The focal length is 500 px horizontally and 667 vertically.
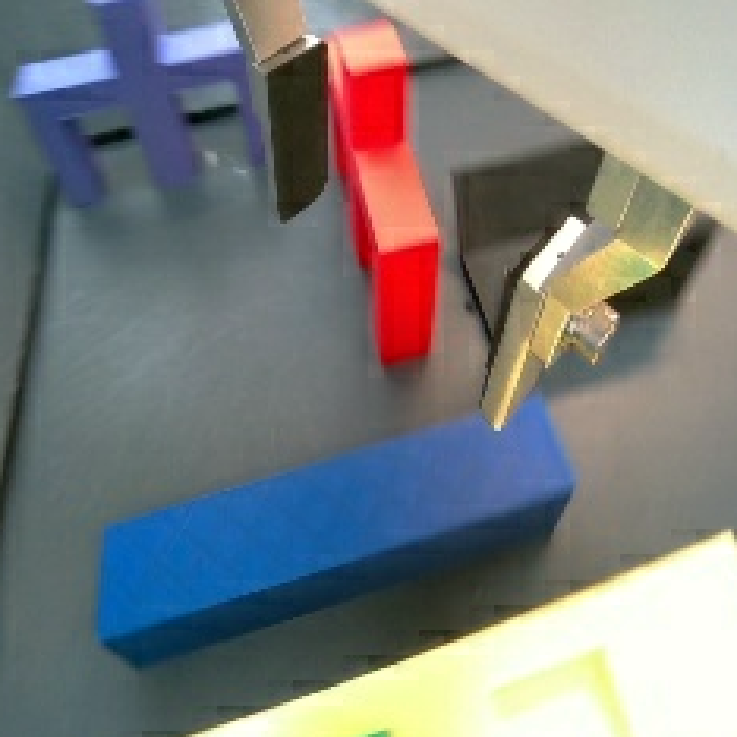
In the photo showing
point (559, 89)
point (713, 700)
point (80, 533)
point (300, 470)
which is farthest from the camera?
point (80, 533)

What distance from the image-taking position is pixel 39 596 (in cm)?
23.1

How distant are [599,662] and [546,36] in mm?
157

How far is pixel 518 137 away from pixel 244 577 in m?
0.316

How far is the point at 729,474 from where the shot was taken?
0.251m

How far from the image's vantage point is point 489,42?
0.070 m

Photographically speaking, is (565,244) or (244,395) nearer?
(565,244)

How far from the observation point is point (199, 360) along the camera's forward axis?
293mm

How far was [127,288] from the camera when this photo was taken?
322 mm

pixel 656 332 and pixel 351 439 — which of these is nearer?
pixel 351 439

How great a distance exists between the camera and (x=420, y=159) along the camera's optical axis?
14.66 inches

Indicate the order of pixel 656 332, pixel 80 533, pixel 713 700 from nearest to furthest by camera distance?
pixel 713 700 < pixel 80 533 < pixel 656 332

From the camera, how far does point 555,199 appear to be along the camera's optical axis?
1.047 feet

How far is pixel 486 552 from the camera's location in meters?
0.232

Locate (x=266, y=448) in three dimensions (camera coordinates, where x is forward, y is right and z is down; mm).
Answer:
(265, -55, 33)

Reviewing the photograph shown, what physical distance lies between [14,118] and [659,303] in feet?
1.509

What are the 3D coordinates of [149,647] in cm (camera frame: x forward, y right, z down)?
(20.2, -9.2, 8.8)

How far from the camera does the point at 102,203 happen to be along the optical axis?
363mm

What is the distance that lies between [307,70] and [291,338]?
174 mm

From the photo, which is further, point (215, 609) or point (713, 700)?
point (215, 609)

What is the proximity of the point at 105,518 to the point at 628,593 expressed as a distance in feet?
0.786

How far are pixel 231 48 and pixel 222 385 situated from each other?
6.67 inches

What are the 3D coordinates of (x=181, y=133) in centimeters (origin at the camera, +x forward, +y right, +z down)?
(34.8, -13.3, -12.5)
